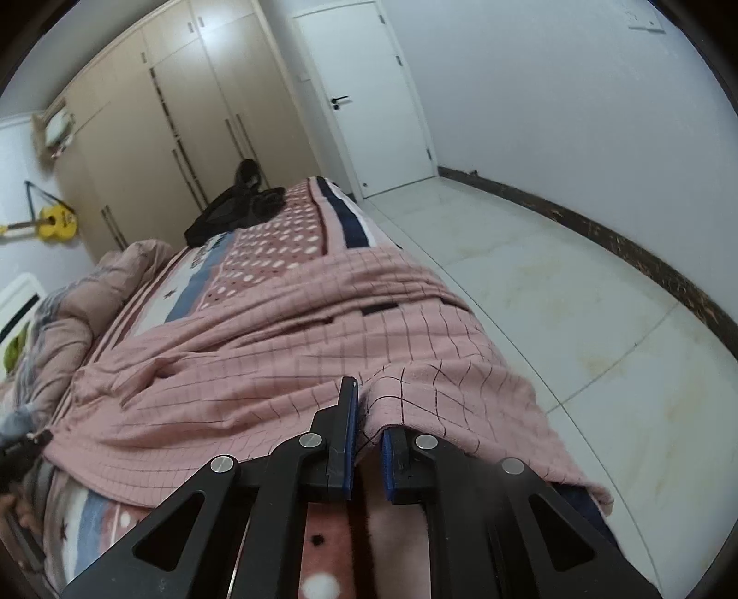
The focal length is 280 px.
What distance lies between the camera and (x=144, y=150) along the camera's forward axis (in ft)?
4.283

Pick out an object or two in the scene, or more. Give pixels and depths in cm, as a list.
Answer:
- door (369, 91): 192.7 cm

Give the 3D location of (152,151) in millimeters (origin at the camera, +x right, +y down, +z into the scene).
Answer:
(-1476, -1139, 1331)

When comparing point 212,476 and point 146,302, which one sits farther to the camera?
point 146,302

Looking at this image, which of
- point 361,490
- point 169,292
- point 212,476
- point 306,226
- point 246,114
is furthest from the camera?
point 246,114

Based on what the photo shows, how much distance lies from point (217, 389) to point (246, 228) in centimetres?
71.9

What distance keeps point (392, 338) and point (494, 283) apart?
38.09 inches

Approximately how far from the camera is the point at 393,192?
7.986 feet

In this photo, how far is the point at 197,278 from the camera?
58.5 centimetres

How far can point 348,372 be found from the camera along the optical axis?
182mm

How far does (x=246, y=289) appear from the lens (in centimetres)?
40.9

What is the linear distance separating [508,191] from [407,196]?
88.8 centimetres

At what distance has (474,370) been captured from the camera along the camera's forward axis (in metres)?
0.134

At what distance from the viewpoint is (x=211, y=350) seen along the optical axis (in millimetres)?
280

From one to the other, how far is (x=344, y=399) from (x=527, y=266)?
1178 mm

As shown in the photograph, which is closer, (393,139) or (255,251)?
(255,251)

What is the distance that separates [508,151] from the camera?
4.449 ft

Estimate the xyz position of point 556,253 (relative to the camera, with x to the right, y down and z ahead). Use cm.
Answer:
(85.9, -26.5, 102.3)
